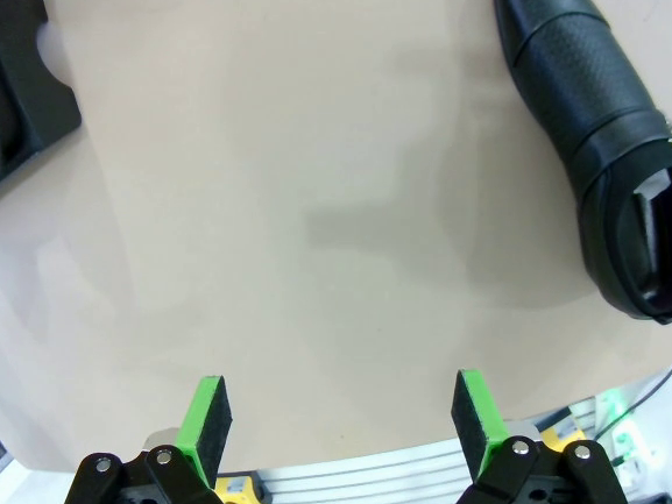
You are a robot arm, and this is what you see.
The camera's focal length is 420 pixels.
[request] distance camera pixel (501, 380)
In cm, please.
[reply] Maybe 34.2 centimetres.
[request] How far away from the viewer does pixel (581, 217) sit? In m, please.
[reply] The depth is 0.238 metres.
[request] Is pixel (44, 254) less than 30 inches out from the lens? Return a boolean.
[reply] true
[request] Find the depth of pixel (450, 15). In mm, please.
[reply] Roughly 260 millimetres from the viewpoint.
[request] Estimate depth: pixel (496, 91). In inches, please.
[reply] Pixel (496, 91) sits about 10.7 inches away.
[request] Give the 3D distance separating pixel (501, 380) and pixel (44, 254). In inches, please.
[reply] My estimate is 18.1 inches.
